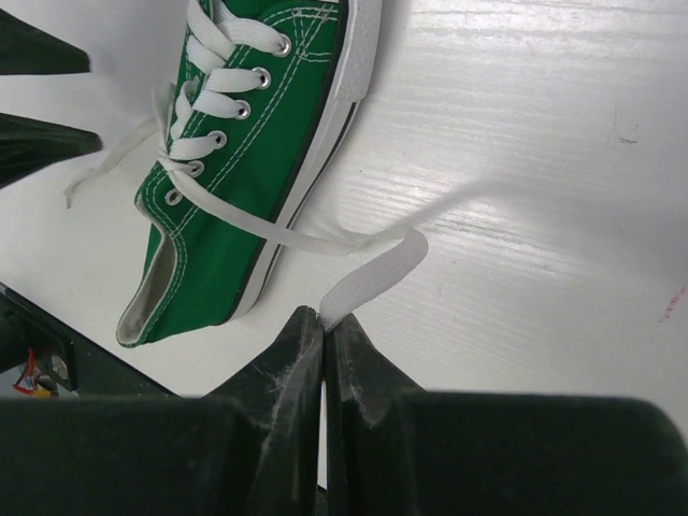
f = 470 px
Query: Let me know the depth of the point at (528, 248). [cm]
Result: Relative to the camera, the point at (528, 248) sits at a depth of 20.2 cm.
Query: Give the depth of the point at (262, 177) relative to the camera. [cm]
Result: The point at (262, 177) is at a depth of 22.0 cm.
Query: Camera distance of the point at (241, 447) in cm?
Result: Relative to the camera, the point at (241, 447) sits at a depth of 4.4 cm.
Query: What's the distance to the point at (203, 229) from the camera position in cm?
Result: The photo places the point at (203, 229) at a depth of 23.4 cm.
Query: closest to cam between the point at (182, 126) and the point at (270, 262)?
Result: Of the point at (182, 126) and the point at (270, 262), the camera is closer to the point at (182, 126).
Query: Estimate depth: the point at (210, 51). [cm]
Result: From the viewpoint of this photo, the point at (210, 51) is 18.9 cm away.
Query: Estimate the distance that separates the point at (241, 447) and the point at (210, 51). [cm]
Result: Measured point to point, the point at (241, 447) and the point at (210, 51) are 18.4 cm apart.
